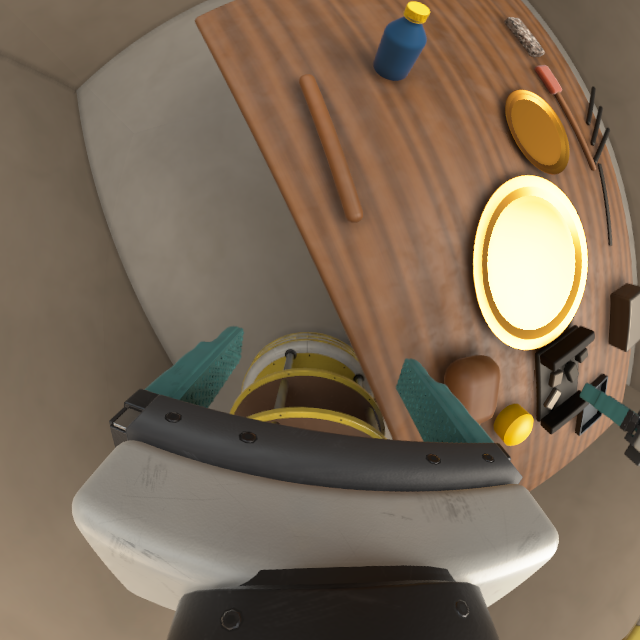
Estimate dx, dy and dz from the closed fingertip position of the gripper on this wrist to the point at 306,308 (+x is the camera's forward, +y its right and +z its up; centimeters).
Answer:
(106.7, -6.3, 7.9)

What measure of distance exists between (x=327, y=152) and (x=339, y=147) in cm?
2.0

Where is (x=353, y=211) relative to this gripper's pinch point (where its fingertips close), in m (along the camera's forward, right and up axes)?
(0.203, 0.048, 0.188)

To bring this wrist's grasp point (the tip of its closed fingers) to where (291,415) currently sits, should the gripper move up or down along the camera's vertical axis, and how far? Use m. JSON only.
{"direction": "down", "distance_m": 0.201}

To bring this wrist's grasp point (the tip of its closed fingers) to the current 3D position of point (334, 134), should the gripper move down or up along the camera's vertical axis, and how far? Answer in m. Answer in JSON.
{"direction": "up", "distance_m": 0.311}

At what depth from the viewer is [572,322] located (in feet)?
1.538

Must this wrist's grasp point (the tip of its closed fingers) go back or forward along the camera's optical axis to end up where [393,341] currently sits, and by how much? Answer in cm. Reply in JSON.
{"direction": "forward", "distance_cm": 28.6}

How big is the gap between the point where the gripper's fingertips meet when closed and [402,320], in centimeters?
31.1

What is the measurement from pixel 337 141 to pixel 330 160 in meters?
0.034

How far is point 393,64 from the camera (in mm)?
295

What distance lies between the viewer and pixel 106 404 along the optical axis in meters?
0.786

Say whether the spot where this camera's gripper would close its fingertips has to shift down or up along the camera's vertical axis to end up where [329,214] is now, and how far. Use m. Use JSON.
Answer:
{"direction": "up", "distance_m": 0.193}

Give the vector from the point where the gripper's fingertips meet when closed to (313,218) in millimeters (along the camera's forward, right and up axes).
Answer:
(231, -12, 187)

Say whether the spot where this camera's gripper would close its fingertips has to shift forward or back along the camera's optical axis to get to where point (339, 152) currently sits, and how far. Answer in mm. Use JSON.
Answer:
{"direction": "forward", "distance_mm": 179}

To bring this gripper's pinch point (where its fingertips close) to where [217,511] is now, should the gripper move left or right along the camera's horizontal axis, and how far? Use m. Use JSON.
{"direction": "left", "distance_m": 0.020}

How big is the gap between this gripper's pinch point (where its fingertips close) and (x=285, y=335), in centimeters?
104.2

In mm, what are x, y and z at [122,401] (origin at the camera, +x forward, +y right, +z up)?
(873, -790, -326)

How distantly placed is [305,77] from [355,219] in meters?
0.262

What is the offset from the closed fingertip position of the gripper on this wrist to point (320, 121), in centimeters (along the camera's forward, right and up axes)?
(16.4, -0.1, 33.2)

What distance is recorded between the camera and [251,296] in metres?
1.232
